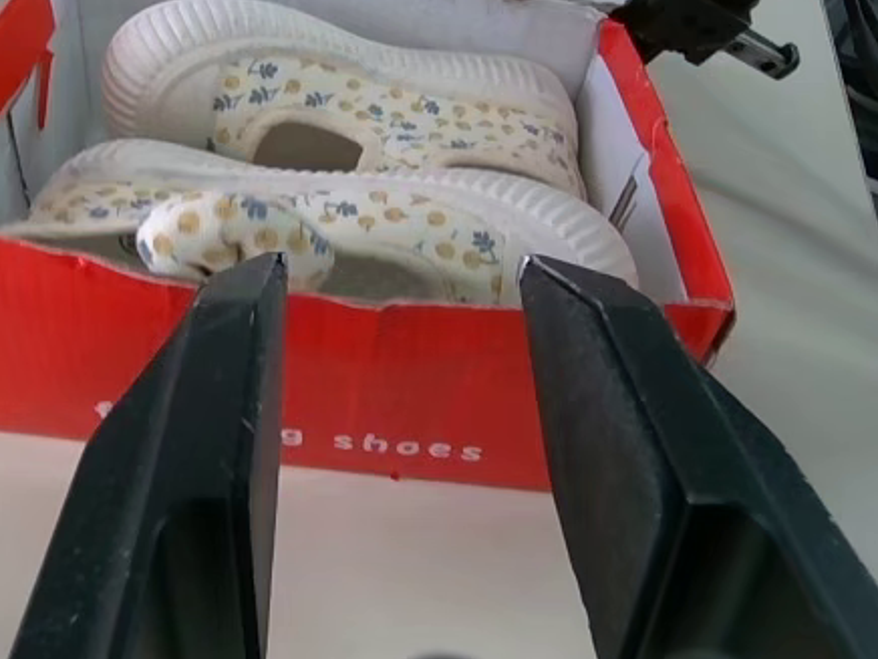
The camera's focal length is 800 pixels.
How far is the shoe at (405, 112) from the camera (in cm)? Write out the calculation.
Physical size ≈ 15.7 cm
Edges: (107, 51), (576, 148)
Size in pixels = √((576 - 107)² + (148 - 51)²) = 479 px
Depth = focal length × physical size / size in pixels = 800 × 15.7 / 479 = 26.2 cm
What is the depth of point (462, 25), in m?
0.288
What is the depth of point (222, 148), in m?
0.255
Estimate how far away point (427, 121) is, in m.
0.254
